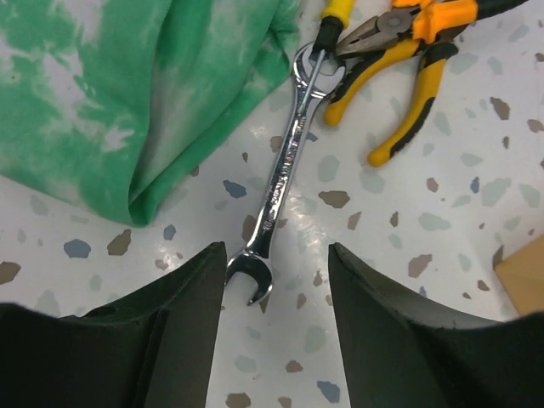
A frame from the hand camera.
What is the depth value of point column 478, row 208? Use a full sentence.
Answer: From the lens, point column 478, row 208 is about 231 millimeters away.
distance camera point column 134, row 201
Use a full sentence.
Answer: The range from the camera to point column 134, row 201 is 196 millimeters.
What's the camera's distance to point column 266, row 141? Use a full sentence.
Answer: Seen from the camera, point column 266, row 141 lies at a depth of 215 millimeters.
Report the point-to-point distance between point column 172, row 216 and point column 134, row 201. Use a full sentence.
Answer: A straight line from point column 172, row 216 to point column 134, row 201 would be 25 millimeters long.
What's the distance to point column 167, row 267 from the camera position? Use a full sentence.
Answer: The photo places point column 167, row 267 at a depth of 211 millimeters.
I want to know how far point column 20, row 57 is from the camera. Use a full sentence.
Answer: The camera sees point column 20, row 57 at a depth of 172 millimeters.
